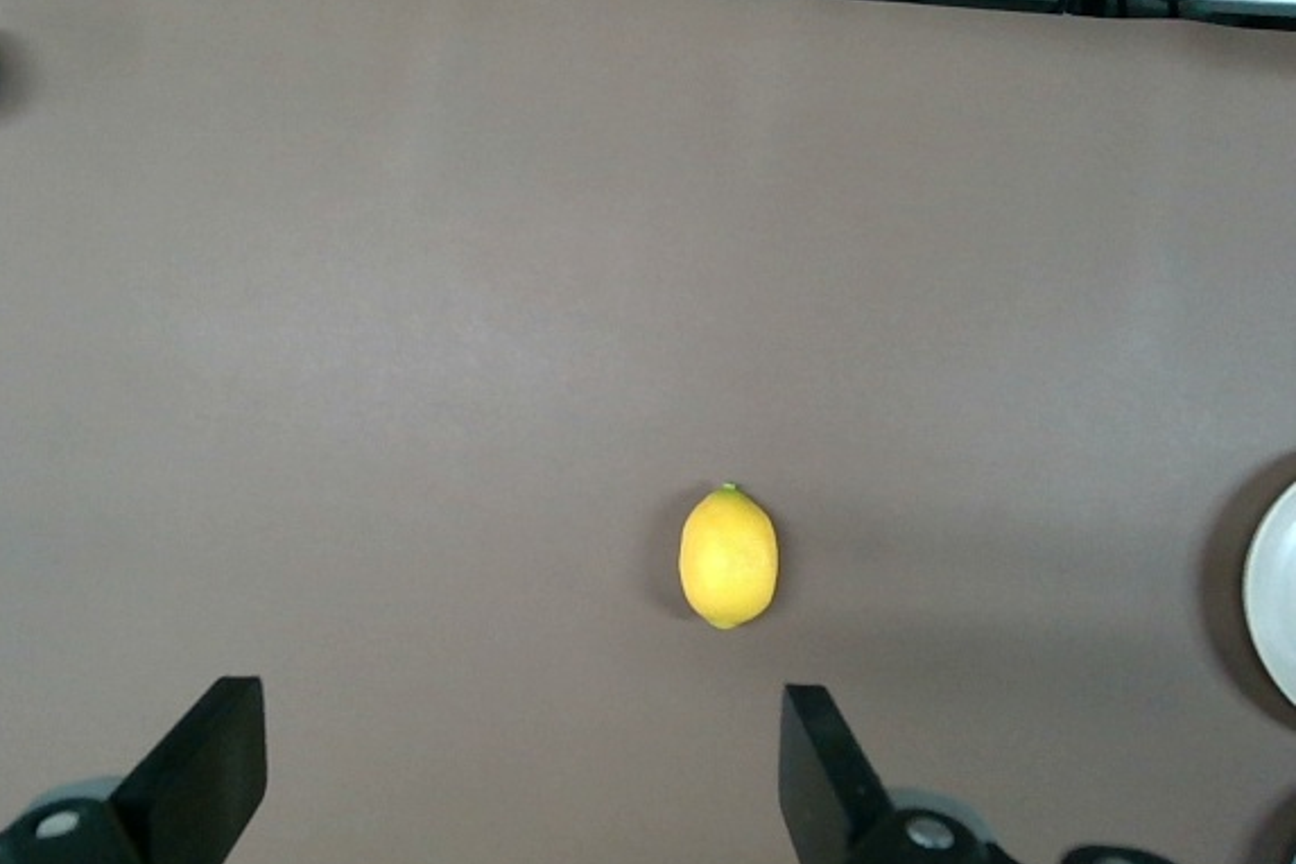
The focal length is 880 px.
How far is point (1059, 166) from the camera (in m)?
0.60
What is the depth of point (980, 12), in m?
0.61
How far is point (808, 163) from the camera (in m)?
0.61
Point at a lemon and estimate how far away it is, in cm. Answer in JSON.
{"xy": [731, 546], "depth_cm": 54.9}
